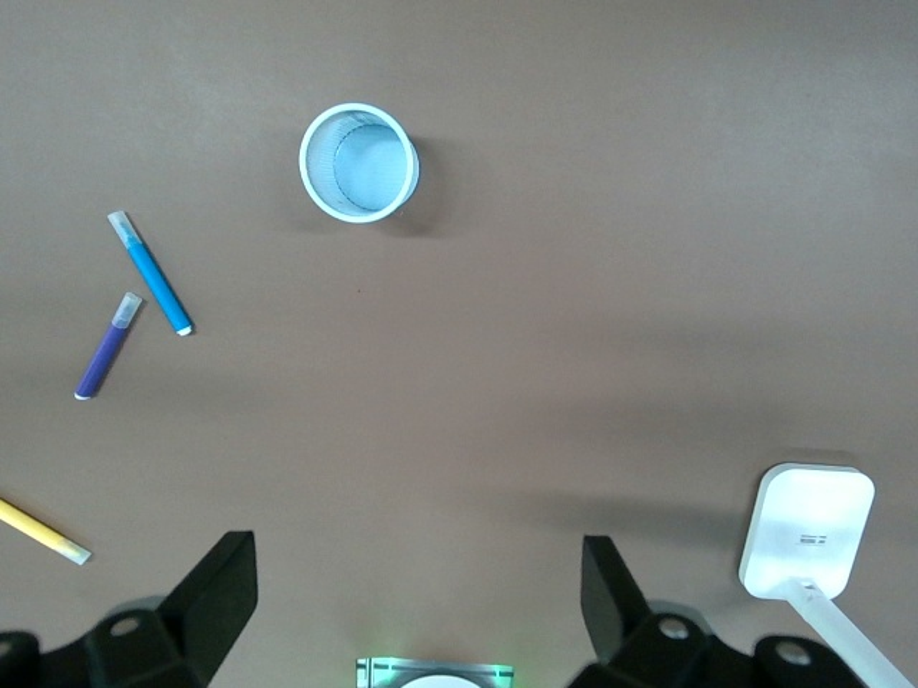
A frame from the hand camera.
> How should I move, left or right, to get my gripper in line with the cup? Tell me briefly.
The cup is positioned to the gripper's left.
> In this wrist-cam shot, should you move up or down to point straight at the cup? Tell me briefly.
In the camera picture, the vertical way to aim at the cup is up.
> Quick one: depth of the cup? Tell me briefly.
Seen from the camera, the cup lies at a depth of 517 millimetres.
